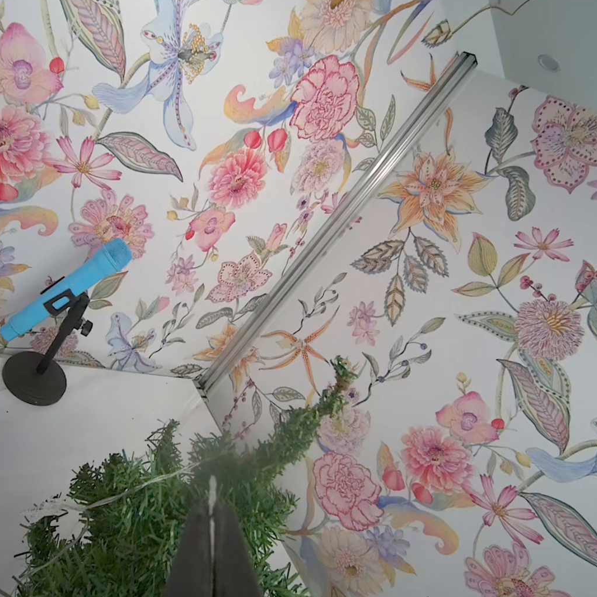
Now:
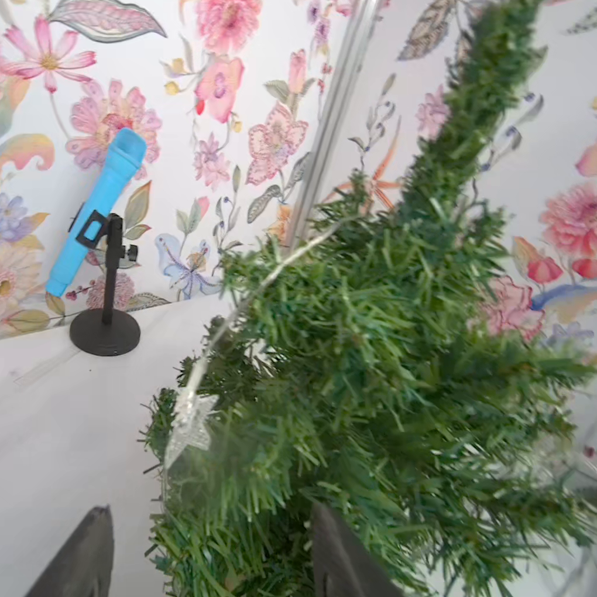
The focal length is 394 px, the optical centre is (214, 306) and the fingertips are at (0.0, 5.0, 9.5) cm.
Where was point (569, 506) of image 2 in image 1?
out of view
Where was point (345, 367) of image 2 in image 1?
[155, 572]
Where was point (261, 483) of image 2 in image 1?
out of view
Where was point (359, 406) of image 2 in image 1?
[158, 595]
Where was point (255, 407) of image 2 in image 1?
[106, 557]
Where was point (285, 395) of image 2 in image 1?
[123, 562]
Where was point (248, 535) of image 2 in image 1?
out of view
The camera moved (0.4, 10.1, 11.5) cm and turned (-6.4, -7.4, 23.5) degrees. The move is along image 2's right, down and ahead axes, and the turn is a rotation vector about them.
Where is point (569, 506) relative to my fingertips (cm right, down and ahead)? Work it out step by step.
Same point in image 1: out of view, so can't triangulate
Estimated depth ≈ 15.3 cm
Right of the camera ≈ 13.8 cm
Down from the camera ≈ 7.3 cm
From the fingertips = (right, down, depth) − fingertips = (13.8, 7.3, 15.3) − (0.0, 5.0, 9.5) = (13.8, 2.3, 5.8) cm
Would closing now pinch that exact spot? no
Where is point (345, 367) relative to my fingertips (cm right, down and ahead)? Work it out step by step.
Same point in image 1: (155, 572)
Lens distortion: small, but non-square pixels can throw off triangulation
Estimated depth ≈ 14.5 cm
Right of the camera = (x − centre x) × depth / focal length = (345 − 214) × 14.5 / 394 = 4.8 cm
Down from the camera = (y − centre y) × depth / focal length = (367 − 306) × 14.5 / 394 = 2.2 cm
From the fingertips = (right, down, depth) − fingertips = (4.8, 2.2, 14.5) − (0.0, 5.0, 9.5) = (4.8, -2.8, 5.0) cm
Would closing now pinch that exact spot? no
